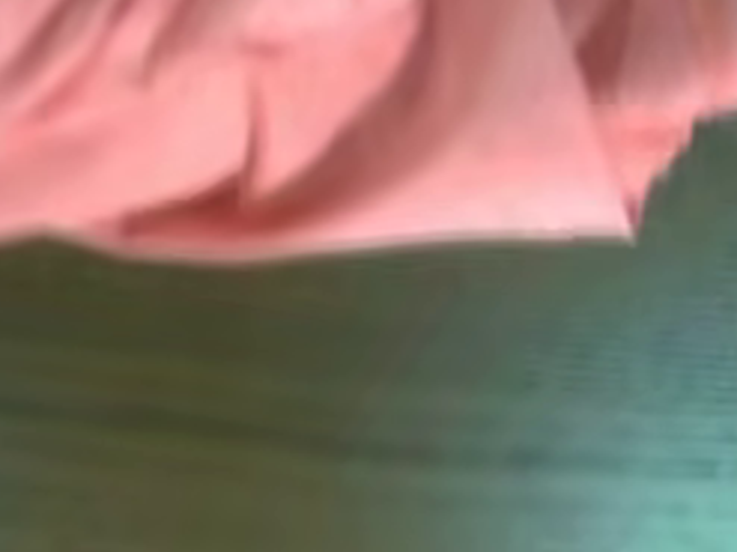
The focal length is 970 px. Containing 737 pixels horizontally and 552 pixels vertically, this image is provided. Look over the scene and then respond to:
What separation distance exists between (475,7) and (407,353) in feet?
0.249

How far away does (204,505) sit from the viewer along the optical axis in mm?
222

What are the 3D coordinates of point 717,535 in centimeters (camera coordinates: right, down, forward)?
(7.7, 5.7, 21.9)

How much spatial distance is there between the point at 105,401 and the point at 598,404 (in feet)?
0.353

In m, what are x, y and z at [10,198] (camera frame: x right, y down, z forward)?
(-0.068, -0.015, 0.180)

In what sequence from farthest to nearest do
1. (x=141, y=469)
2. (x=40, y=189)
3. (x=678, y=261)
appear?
1. (x=141, y=469)
2. (x=678, y=261)
3. (x=40, y=189)

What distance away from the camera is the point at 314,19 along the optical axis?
0.531 ft

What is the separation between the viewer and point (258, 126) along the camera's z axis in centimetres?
17.4

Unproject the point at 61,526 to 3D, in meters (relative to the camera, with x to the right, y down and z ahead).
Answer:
(-0.072, 0.059, 0.225)

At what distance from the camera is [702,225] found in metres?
0.196

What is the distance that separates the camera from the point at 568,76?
0.166 meters

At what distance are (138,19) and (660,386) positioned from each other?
0.425 feet

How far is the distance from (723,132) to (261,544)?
134 mm

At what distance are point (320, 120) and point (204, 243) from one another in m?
0.035

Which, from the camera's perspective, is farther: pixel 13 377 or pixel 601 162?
pixel 13 377

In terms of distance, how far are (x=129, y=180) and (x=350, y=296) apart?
53 mm

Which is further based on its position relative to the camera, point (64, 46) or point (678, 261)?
point (678, 261)

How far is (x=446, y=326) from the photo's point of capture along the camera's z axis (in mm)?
206

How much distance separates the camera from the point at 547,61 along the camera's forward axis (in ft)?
0.542

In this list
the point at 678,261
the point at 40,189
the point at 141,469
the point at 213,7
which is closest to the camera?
the point at 213,7

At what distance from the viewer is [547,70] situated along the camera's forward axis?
0.166m

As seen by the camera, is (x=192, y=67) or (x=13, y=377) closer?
(x=192, y=67)

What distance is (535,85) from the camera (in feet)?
0.545
